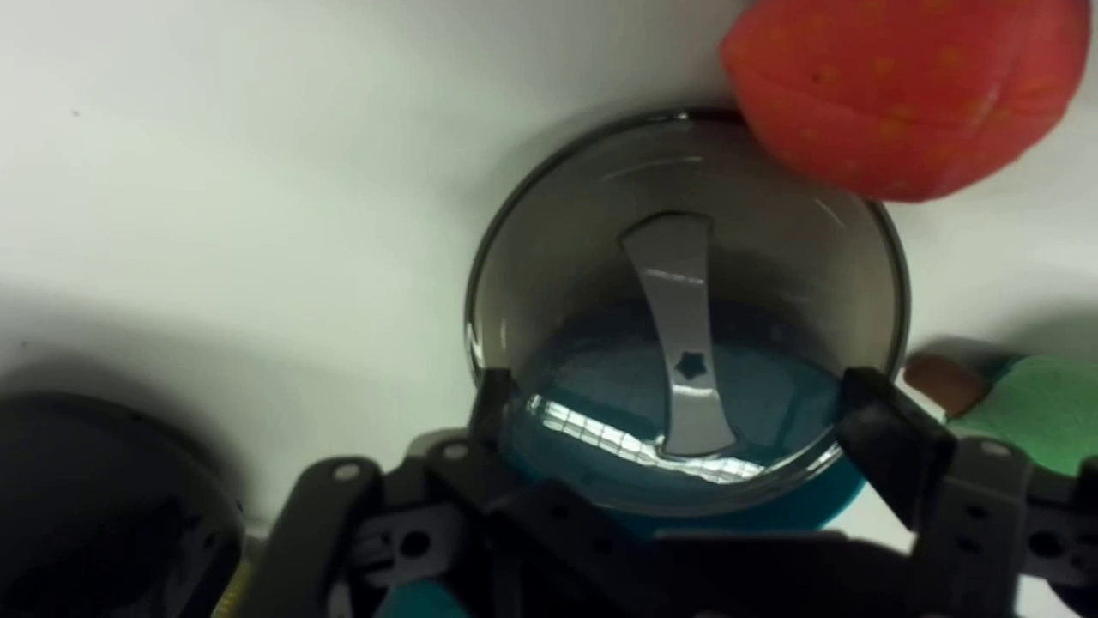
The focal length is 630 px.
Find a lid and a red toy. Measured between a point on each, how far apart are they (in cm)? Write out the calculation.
Lid: pixel (688, 284), depth ~ 14.4 cm
Red toy: pixel (901, 93), depth ~ 9.3 cm
Gap across the image ~ 3.3 cm
Depth gap = 14.4 - 9.3 = 5.1 cm
Total distance = sqrt(gap across the image**2 + depth gap**2) = sqrt(3.3**2 + 5.1**2) = 6.1 cm
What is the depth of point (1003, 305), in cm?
18.0
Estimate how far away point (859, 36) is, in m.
0.095
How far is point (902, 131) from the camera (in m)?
0.096
